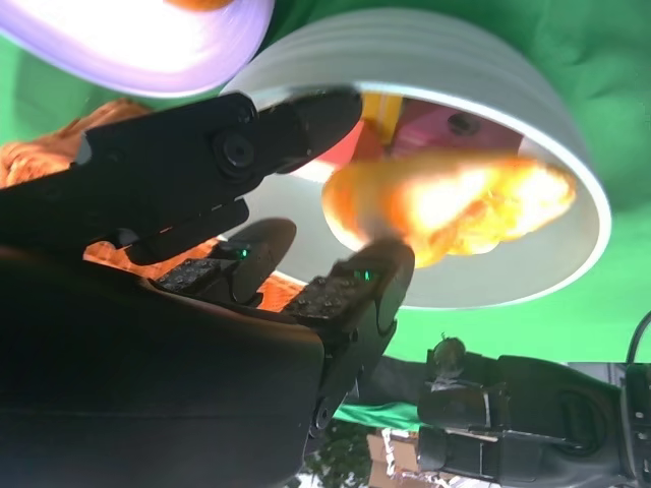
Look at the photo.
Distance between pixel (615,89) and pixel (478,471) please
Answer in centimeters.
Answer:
Approx. 24.7 centimeters.
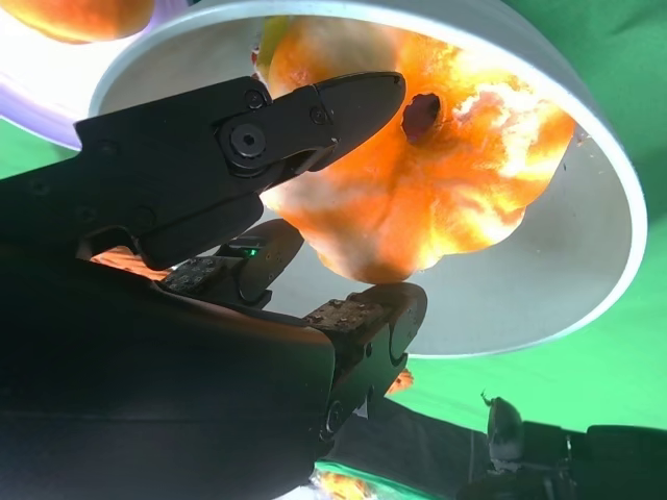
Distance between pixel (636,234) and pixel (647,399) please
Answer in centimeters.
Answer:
Approx. 40.3 centimeters.
